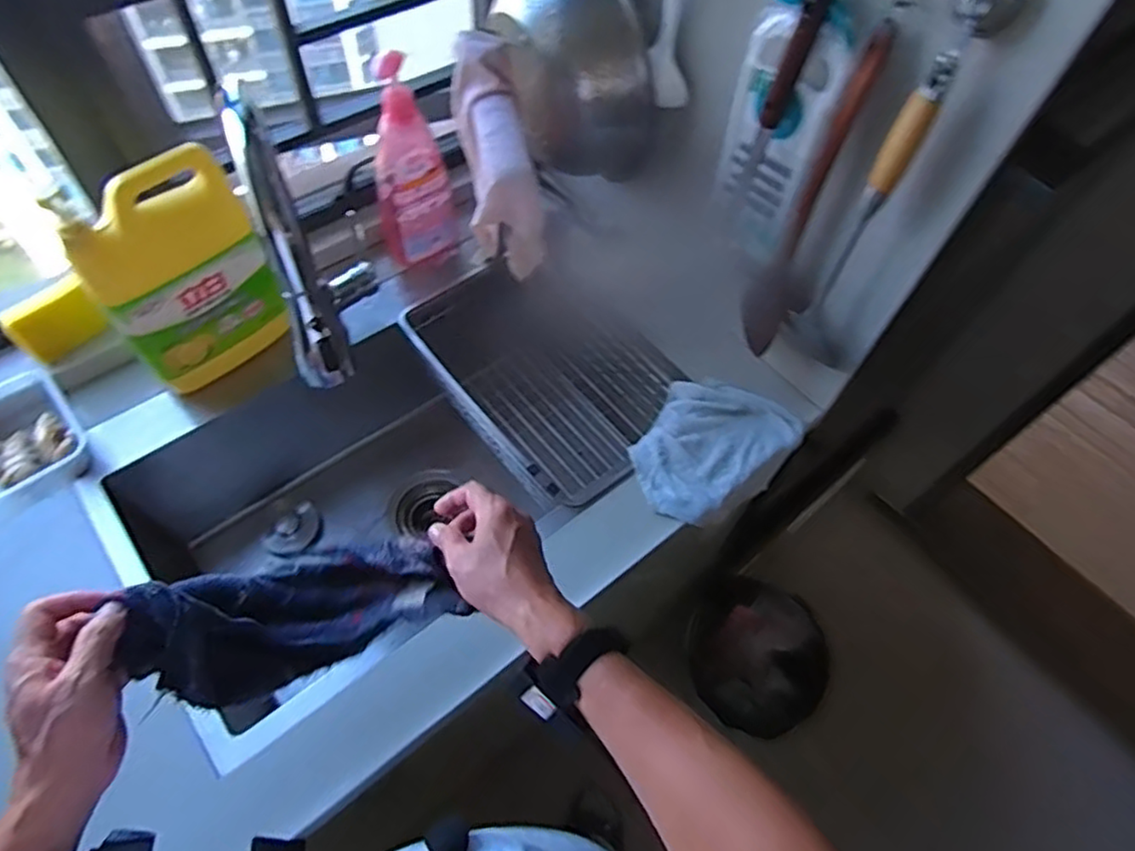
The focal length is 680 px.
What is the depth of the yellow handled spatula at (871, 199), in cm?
67.1
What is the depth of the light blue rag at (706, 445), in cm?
84.5
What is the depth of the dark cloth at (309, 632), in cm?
54.4
